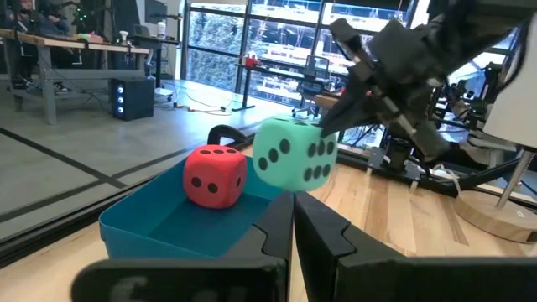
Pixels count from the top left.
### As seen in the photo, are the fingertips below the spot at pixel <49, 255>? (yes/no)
No.

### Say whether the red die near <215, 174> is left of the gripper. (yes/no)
Yes

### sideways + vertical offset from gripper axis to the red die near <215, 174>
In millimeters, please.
The alignment correction needed for the red die near <215, 174> in the gripper's own frame is 91 millimeters to the left and 109 millimeters down.

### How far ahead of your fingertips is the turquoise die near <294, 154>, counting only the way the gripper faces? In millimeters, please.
About 191 millimeters, forward only.

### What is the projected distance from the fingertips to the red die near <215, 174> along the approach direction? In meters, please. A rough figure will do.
0.27 meters in the pointing direction.

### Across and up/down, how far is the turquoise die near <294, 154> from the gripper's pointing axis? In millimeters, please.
The gripper should go 17 millimeters to the right and 50 millimeters down.

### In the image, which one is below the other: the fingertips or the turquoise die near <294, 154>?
The fingertips appear below the turquoise die near <294, 154> in the image.

